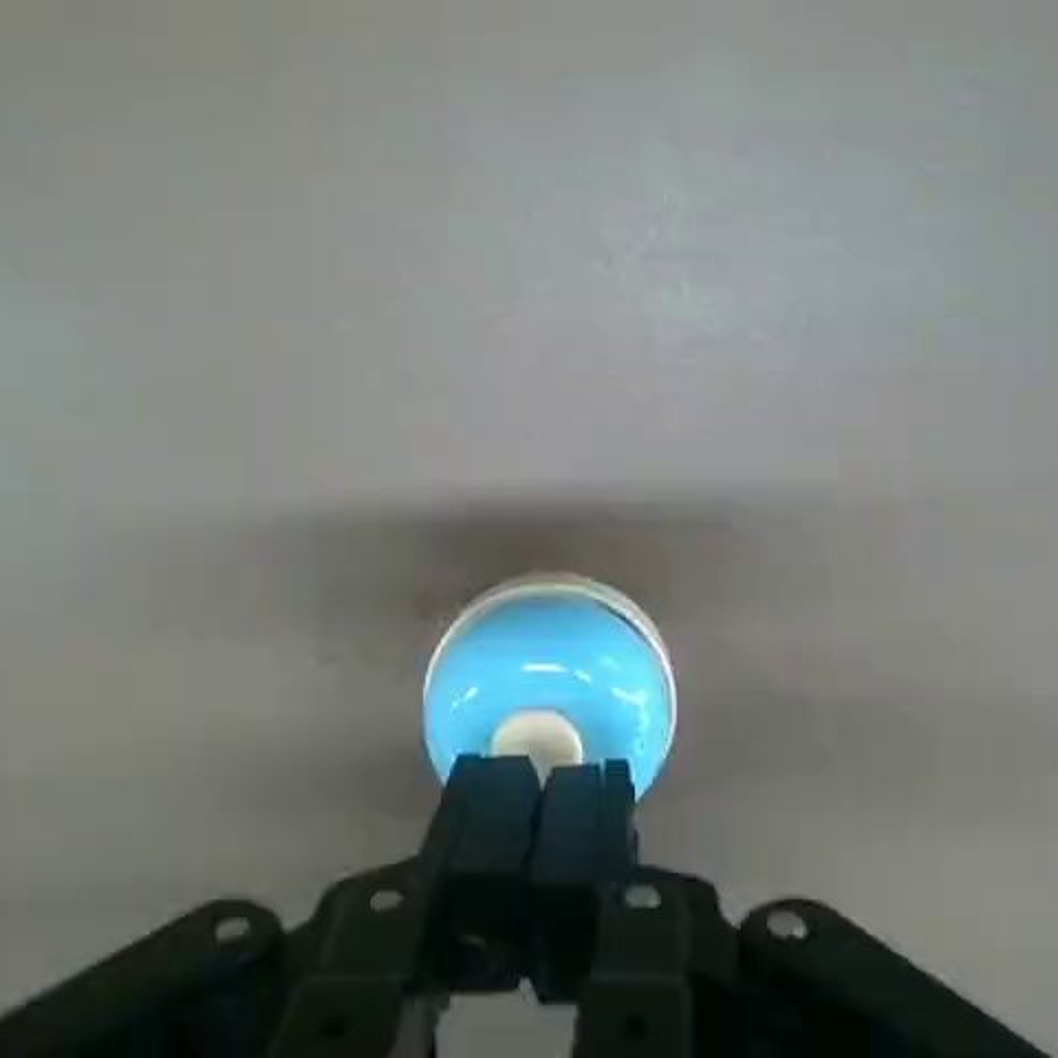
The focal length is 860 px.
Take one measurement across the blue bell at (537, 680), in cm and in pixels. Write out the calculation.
Physical size: about 6.1 cm
Endpoints: (426, 670), (676, 693)
Size in pixels = sqrt((676 - 426)^2 + (693 - 670)^2) = 251 px
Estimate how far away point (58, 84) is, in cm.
20.1
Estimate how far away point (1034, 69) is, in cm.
19.7
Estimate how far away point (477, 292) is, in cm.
20.7
